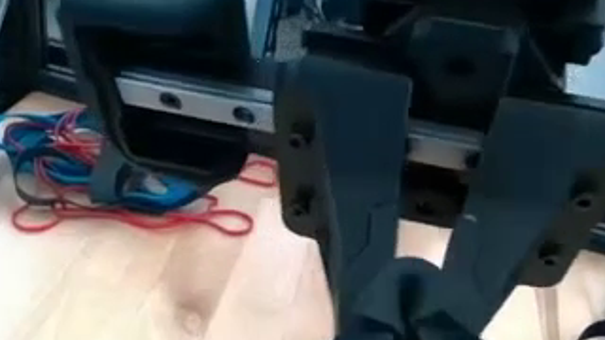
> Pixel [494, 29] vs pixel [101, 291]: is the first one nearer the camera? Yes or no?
yes
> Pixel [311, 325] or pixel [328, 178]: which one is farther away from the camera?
pixel [311, 325]
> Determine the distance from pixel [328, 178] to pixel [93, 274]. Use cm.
31.9
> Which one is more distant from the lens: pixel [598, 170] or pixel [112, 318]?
pixel [112, 318]
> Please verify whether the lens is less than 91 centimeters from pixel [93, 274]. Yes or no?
yes
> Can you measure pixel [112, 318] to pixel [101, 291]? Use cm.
2.4
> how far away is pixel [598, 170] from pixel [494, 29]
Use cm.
3.8
